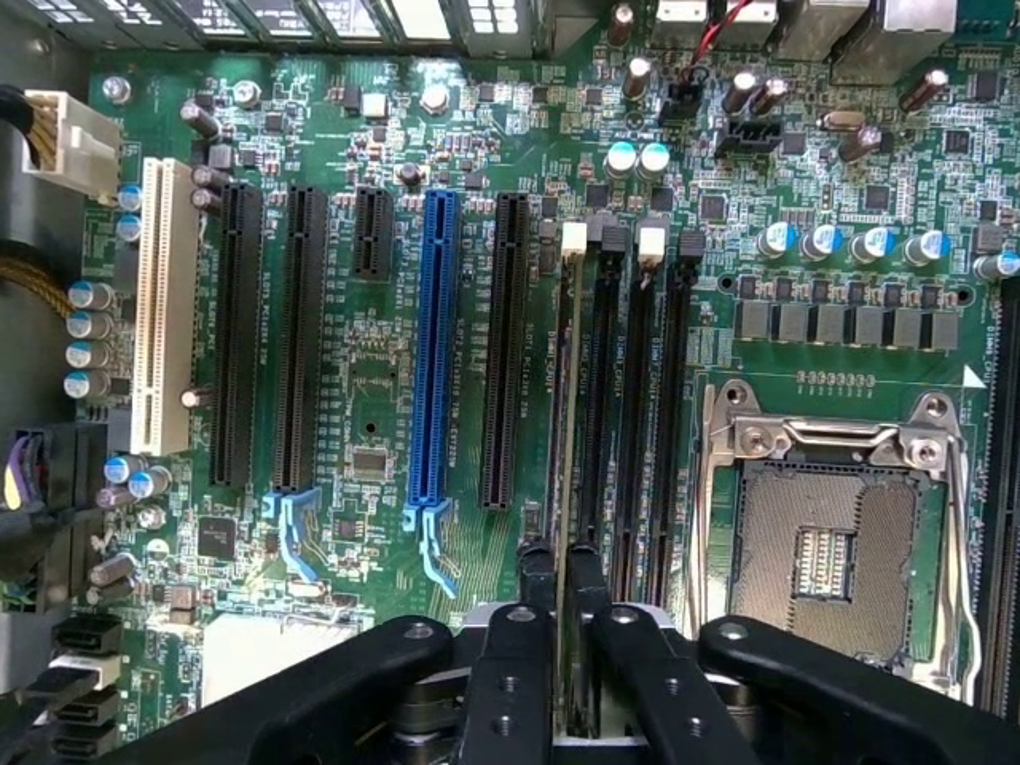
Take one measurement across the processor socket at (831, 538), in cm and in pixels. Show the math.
Physical size ≈ 7.6 cm
Edges: (692, 528), (967, 548)
Size in the image = √((967 − 692)² + (548 − 528)²) = 276 px
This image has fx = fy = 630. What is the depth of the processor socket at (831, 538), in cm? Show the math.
Depth = focal length × physical size / size in the image = 630 × 7.6 / 276 = 17.3 cm
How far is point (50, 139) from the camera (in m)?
0.167
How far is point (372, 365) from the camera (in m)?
0.190
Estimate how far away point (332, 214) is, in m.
0.190
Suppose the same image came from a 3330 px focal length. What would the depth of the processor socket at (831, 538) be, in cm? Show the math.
Depth = focal length × physical size / size in the image = 3330 × 7.6 / 276 = 91.7 cm
